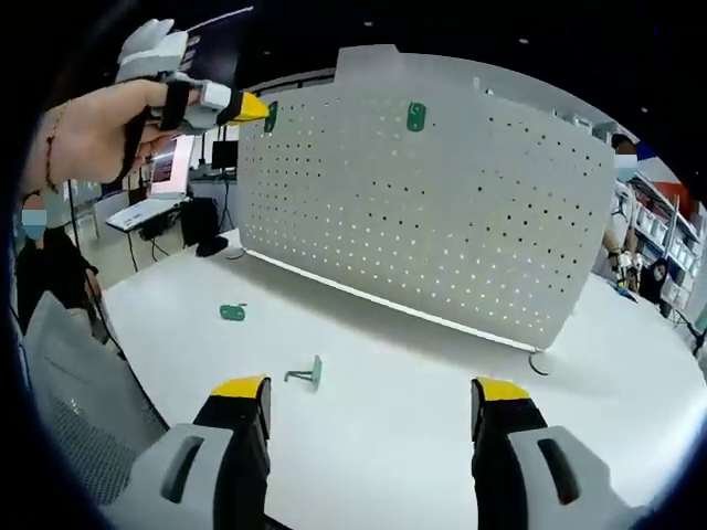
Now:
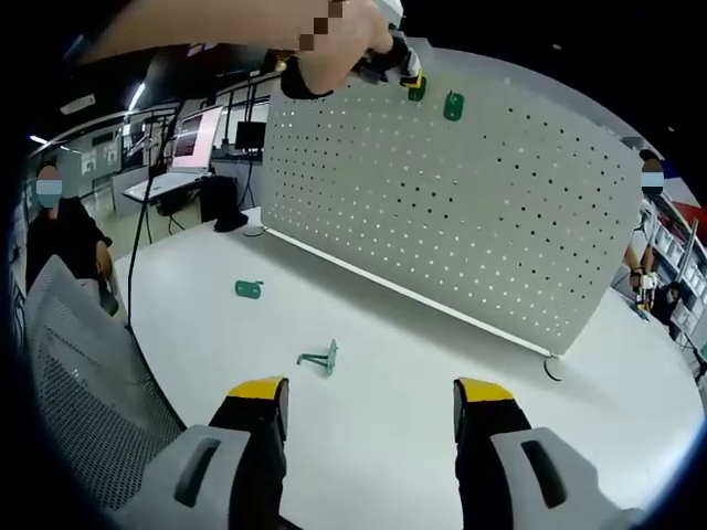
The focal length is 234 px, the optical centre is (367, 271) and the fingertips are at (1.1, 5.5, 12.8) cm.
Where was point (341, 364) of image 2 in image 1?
[325, 377]
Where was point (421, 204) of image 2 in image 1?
[392, 216]
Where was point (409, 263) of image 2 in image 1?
[385, 274]
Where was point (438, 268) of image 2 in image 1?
[413, 277]
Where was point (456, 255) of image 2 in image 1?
[430, 263]
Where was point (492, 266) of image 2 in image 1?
[466, 270]
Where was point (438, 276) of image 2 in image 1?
[414, 285]
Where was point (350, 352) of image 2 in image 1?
[335, 366]
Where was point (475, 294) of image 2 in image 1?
[453, 299]
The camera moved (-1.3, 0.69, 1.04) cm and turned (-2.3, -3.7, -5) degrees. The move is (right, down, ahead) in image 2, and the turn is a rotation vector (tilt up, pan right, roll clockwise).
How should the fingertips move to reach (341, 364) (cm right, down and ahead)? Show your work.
In image 1: (325, 377)
Lens distortion: small
Without the rotation = (325, 377) rotated by (2.3, 3.7, 5) degrees = (333, 362)
Disparity in x = 333 - 341 = -8 px, too small to triangulate
Depth ≈ 25.9 cm
Right of the camera ≈ -3.1 cm
Down from the camera ≈ 10.9 cm
From the fingertips = (right, down, depth) - fingertips = (-3.1, 10.9, 25.9) - (1.1, 5.5, 12.8) = (-4.2, 5.4, 13.1) cm
Between the fingers? no
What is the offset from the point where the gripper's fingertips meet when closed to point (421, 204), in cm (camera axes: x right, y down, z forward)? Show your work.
In image 1: (392, 216)
Lens distortion: small
Without the rotation = (392, 216) rotated by (2.3, 3.7, 5) degrees = (413, 209)
Disparity in x = 413 - 421 = -8 px, too small to triangulate
Depth ≈ 33.2 cm
Right of the camera ≈ 8.0 cm
Down from the camera ≈ -9.9 cm
From the fingertips = (right, down, depth) - fingertips = (8.0, -9.9, 33.2) - (1.1, 5.5, 12.8) = (6.9, -15.4, 20.4) cm
Between the fingers? no
